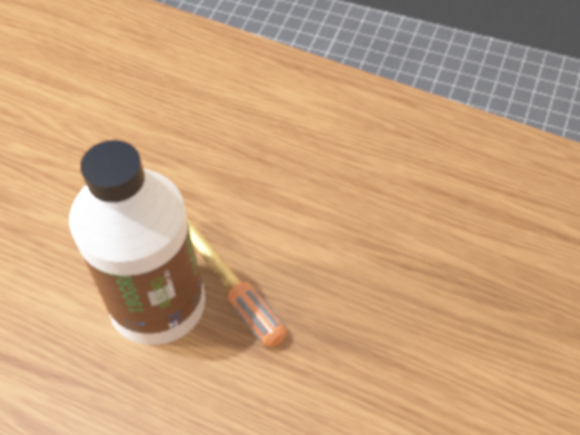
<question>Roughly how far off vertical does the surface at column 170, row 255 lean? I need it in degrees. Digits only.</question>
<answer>0</answer>
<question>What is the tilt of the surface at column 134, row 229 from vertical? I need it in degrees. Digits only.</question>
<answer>32</answer>
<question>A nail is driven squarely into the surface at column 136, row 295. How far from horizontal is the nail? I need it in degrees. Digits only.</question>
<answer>0</answer>
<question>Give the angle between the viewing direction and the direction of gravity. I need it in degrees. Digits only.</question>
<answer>35</answer>
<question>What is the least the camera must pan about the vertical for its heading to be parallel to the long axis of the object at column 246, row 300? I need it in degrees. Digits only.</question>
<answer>33</answer>
